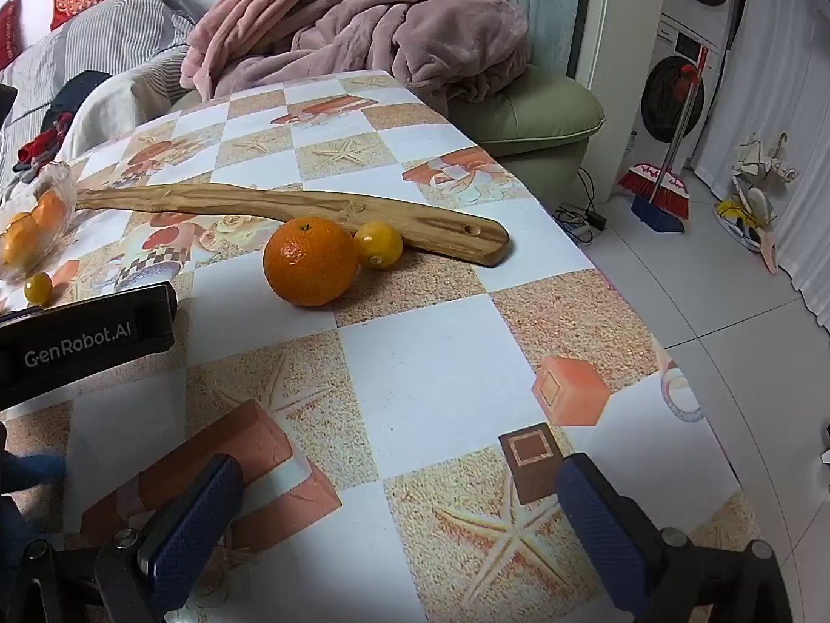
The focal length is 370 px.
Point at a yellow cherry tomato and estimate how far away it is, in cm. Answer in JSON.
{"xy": [378, 240], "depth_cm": 16.4}
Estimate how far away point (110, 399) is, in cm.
13.4
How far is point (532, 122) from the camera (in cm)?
57.7
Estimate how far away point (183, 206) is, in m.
0.21
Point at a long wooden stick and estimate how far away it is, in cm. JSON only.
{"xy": [432, 229], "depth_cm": 17.7}
